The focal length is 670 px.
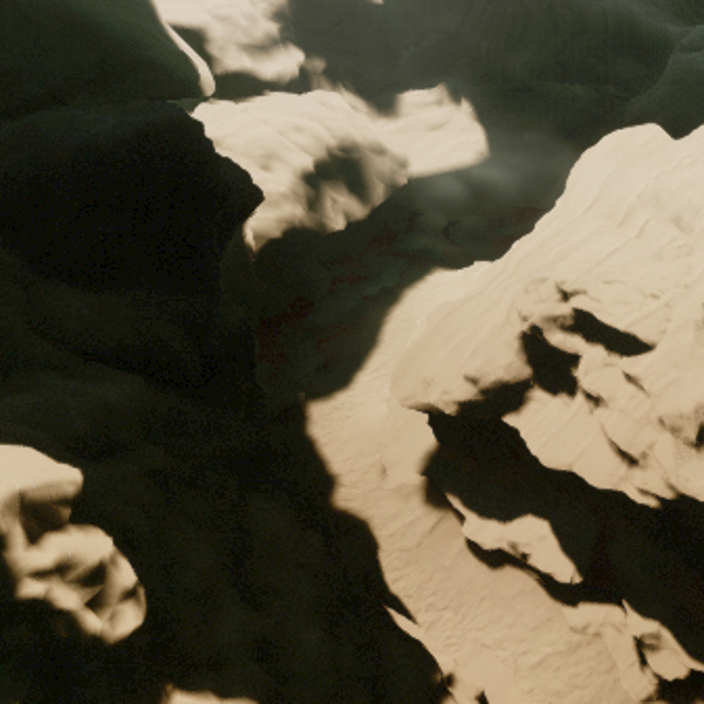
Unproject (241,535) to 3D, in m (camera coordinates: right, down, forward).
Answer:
(-2.06, 3.63, 13.16)

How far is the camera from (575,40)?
121 ft

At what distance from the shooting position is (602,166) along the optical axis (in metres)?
23.5

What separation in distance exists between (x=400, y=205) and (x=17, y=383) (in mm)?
26531

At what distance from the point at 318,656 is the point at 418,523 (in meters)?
9.53

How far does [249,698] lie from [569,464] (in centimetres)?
1113

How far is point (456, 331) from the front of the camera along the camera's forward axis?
21.8 meters

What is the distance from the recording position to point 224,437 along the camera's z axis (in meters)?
15.7

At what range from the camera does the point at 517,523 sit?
61.4ft

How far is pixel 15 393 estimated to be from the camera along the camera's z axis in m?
13.1

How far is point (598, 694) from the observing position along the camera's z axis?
14864 mm

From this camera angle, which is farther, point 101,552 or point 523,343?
point 523,343

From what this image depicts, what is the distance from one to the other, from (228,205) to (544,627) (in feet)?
48.9

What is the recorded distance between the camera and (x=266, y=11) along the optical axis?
1497 inches

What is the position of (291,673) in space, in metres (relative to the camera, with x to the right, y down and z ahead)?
(-0.96, 5.27, 10.62)

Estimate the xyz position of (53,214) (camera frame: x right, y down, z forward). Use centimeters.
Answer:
(-709, -318, 1878)

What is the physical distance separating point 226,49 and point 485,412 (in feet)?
80.5

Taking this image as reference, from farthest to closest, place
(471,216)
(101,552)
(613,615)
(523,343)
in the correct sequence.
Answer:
(471,216) > (523,343) > (613,615) > (101,552)

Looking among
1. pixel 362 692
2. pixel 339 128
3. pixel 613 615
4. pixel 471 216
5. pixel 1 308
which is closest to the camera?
pixel 362 692

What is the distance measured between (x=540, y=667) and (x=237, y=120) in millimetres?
25968

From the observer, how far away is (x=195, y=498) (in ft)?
42.3

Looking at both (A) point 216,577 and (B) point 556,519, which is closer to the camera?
(A) point 216,577

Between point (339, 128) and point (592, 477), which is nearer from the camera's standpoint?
point (592, 477)
